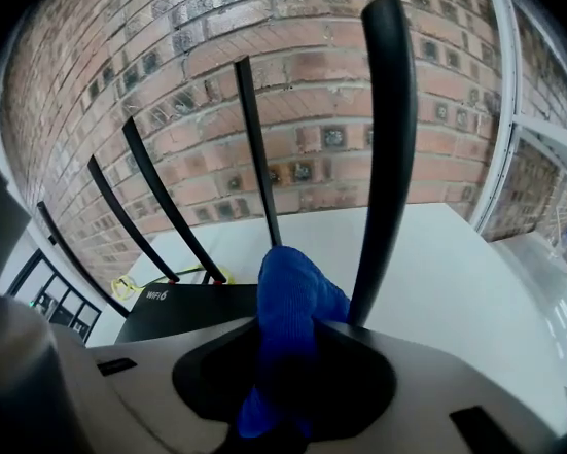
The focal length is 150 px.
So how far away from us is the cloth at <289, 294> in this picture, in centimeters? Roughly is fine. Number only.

9

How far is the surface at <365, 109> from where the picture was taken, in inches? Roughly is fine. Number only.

9

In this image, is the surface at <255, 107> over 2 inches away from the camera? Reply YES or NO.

YES

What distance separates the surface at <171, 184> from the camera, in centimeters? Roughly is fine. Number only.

33

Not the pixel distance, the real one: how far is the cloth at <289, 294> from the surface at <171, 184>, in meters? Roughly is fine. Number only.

0.39

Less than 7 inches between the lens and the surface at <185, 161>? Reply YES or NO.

NO

